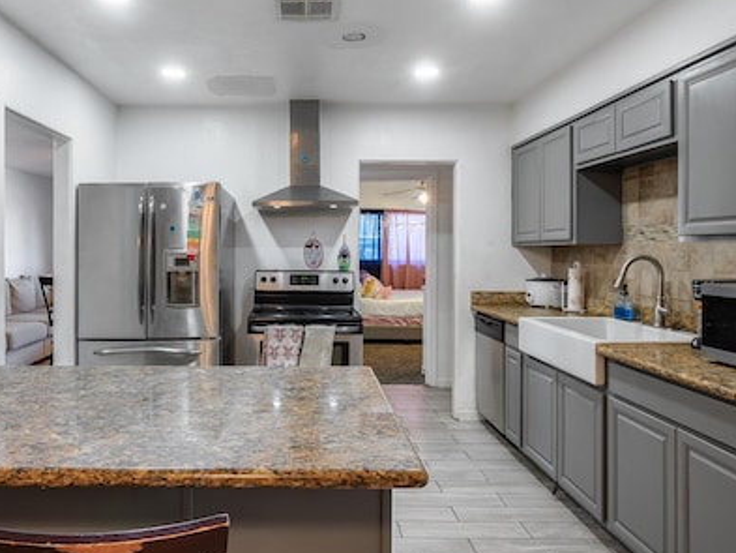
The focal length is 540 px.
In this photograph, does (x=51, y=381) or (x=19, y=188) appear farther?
(x=19, y=188)

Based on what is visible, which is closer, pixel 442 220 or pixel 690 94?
pixel 690 94

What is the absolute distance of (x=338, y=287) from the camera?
168 inches

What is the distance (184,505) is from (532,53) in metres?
3.17

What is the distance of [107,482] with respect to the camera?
0.97 m

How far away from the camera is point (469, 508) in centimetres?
287

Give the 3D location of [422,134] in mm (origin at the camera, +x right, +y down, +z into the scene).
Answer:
(426, -1171, 4440)

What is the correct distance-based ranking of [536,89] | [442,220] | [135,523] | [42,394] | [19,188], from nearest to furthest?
[135,523]
[42,394]
[536,89]
[442,220]
[19,188]

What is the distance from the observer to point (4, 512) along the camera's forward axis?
116 centimetres

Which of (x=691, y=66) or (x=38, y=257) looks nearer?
(x=691, y=66)

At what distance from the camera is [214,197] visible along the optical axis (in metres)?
3.56

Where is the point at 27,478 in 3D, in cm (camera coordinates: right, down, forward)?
(-64, 38, 96)

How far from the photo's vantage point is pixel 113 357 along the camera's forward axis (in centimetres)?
340

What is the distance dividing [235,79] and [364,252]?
20.8ft

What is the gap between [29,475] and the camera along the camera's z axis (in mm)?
962

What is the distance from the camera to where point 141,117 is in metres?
4.24

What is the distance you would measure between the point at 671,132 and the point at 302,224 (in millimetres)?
2680

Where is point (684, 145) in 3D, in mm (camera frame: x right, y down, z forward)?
(1347, -568, 2442)

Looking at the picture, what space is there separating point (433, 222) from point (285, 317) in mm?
1930

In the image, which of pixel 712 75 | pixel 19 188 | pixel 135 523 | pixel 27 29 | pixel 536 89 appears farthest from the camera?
pixel 19 188

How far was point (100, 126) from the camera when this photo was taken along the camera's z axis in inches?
152

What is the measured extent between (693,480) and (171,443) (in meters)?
1.78

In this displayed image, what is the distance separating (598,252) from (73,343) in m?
3.59
